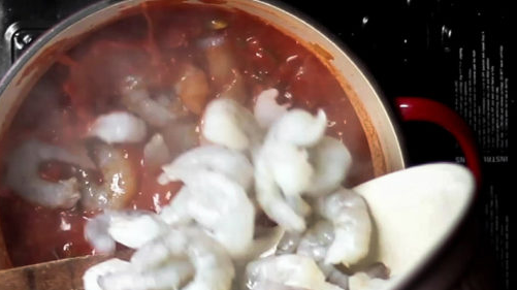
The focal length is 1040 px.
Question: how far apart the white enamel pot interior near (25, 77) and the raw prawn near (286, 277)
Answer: 189 mm

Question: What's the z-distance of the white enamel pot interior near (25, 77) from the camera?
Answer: 602 mm

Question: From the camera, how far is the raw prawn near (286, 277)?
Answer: 561 mm

